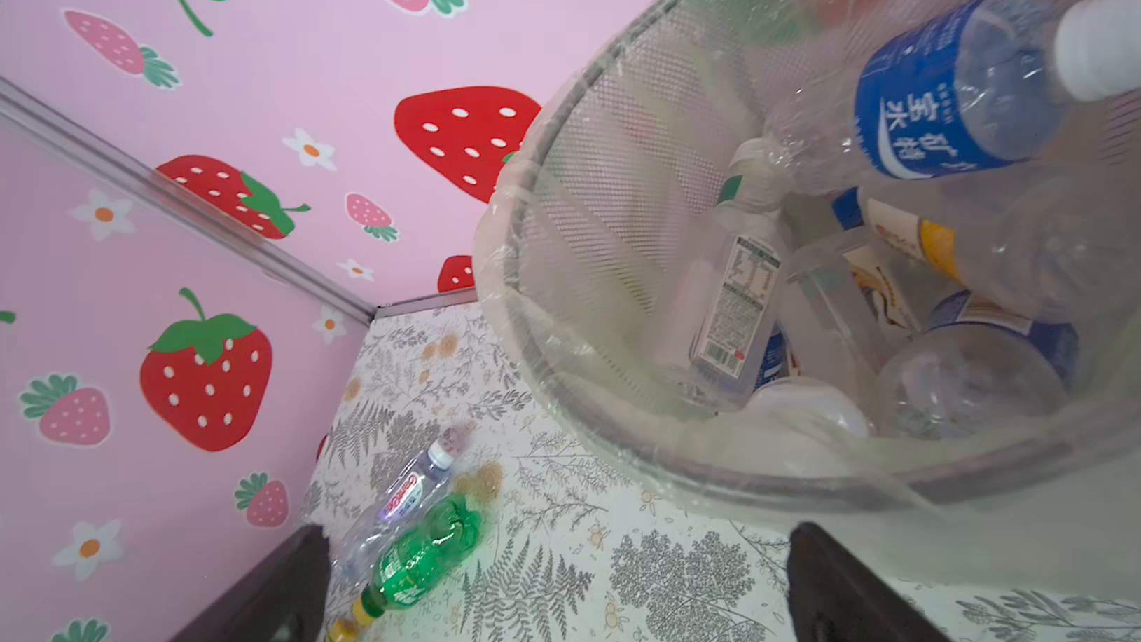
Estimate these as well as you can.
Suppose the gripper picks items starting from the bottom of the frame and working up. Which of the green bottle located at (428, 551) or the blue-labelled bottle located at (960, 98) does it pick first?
the green bottle
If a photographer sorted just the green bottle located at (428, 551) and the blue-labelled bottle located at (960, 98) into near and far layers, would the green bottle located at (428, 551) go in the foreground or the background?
the background
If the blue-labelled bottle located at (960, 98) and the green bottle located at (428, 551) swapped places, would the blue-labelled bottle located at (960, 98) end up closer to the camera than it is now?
no
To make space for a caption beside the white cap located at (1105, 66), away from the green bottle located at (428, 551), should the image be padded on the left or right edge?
right
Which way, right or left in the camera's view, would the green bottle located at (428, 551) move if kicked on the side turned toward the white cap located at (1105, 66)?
left
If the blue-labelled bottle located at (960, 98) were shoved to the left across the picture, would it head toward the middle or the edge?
the middle
